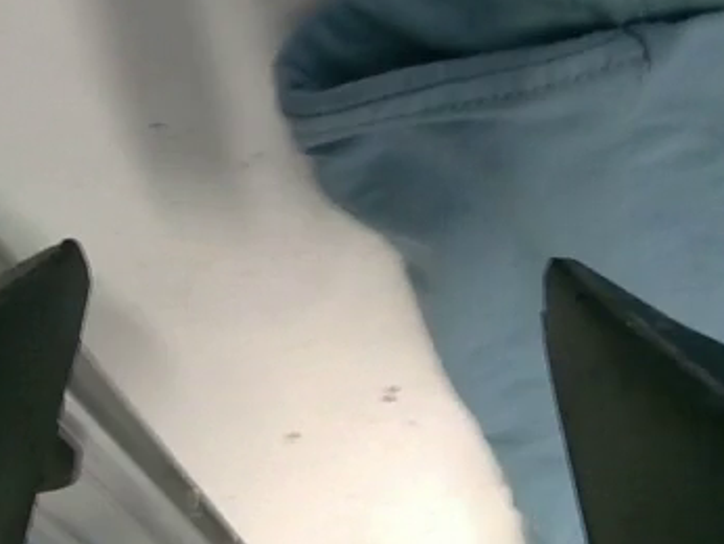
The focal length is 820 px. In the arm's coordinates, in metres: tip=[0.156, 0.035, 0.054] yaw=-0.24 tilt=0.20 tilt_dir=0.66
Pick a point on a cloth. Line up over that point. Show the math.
Cloth: at (714, 74)
Spot straight below the gripper: (296, 109)
Gap right in the image ≈ 0.095 m
Gap up in the image ≈ 0.006 m
Image right, in the arm's axes = (cos(yaw), sin(yaw)) = (cos(-0.24), sin(-0.24)) = (0.971, -0.238)
Image up, in the arm's axes = (-sin(yaw), cos(yaw)) = (0.238, 0.971)
Move = gap right × image right + gap up × image up = 0.095 × (0.971, -0.238) + 0.006 × (0.238, 0.971) = (0.094, -0.017) m
New position = tip + move = (0.156, 0.035) + (0.094, -0.017) = (0.250, 0.018) m
Distance to move = √(0.094² + (-0.017)²) = 0.096 m
Already lined up (within 0.02 m)? 0.096 ≥ 0.02, so no
